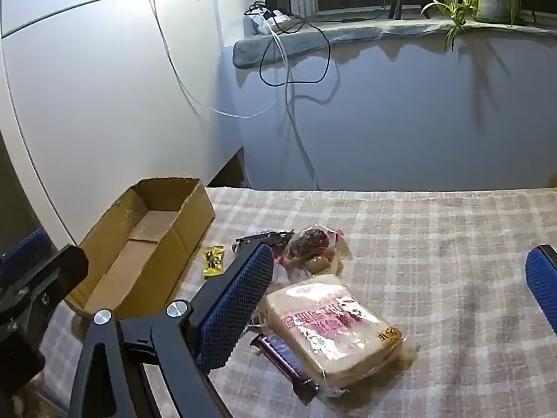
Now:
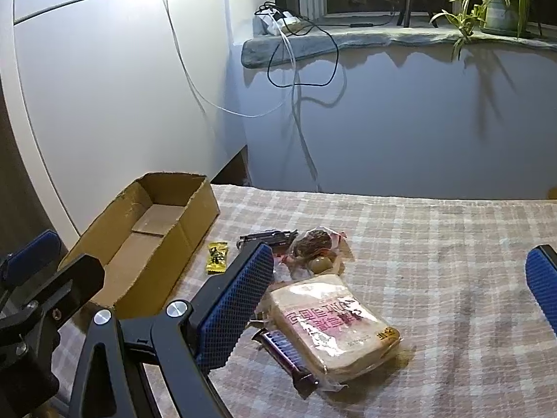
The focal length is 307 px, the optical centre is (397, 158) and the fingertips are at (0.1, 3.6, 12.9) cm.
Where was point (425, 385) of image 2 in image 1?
[430, 387]
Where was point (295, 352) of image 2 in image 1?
[293, 357]
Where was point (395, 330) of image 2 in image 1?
[397, 330]
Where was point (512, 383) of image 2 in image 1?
[522, 380]
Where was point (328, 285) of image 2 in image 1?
[326, 285]
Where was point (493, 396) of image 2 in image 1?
[502, 394]
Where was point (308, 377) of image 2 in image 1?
[308, 382]
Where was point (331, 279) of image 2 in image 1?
[329, 279]
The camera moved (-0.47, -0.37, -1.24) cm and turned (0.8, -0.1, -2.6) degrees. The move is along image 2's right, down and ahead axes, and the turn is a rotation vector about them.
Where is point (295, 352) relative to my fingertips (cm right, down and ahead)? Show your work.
In image 1: (293, 357)
Lens distortion: too large to triangulate
Estimated depth ≈ 22.0 cm
Right of the camera ≈ -9.1 cm
Down from the camera ≈ 17.2 cm
Offset = (right, down, depth) - fingertips = (-9.1, 17.2, 22.0) - (0.1, 3.6, 12.9) = (-9.2, 13.6, 9.1) cm
If I closed now, would that point be between the fingertips? no
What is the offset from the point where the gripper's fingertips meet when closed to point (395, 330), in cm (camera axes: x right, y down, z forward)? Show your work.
In image 1: (397, 330)
Lens distortion: too large to triangulate
Estimated depth ≈ 23.7 cm
Right of the camera ≈ -0.1 cm
Down from the camera ≈ 15.0 cm
Offset = (right, down, depth) - fingertips = (-0.1, 15.0, 23.7) - (0.1, 3.6, 12.9) = (-0.2, 11.4, 10.8) cm
If I closed now, would that point be between the fingertips? no
